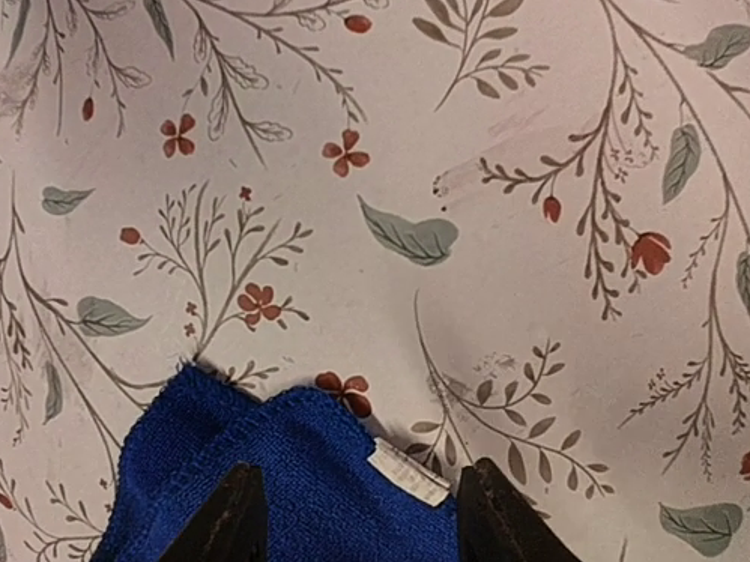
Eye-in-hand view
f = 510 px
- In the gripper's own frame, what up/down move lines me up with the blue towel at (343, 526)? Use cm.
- down by 4.3 cm
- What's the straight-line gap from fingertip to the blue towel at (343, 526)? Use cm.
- 4.6 cm
